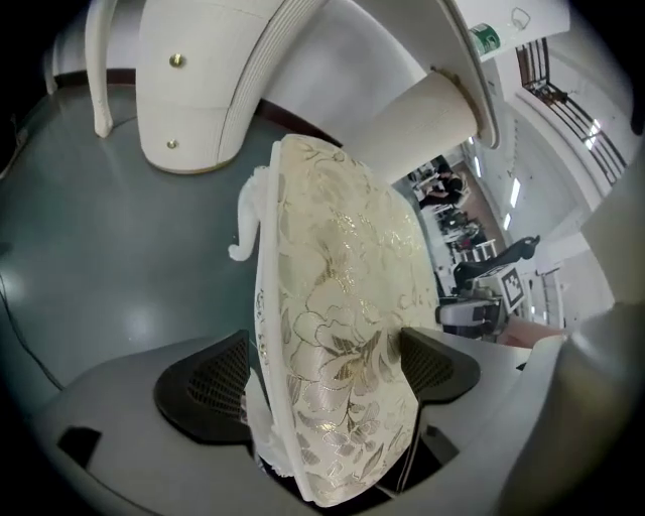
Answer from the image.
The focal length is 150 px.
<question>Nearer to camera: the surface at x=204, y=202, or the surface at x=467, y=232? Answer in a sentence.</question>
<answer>The surface at x=204, y=202 is closer to the camera.</answer>
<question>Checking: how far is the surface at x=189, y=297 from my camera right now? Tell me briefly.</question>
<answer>Close to 287 mm.</answer>
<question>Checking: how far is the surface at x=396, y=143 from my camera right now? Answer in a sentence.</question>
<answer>I'd estimate 447 mm.</answer>
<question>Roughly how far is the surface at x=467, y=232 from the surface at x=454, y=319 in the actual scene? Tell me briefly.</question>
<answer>Best guess: 5663 mm.</answer>
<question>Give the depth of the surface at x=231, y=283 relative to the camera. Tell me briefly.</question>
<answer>362 mm.</answer>
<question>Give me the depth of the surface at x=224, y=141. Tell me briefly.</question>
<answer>Depth: 328 mm.</answer>
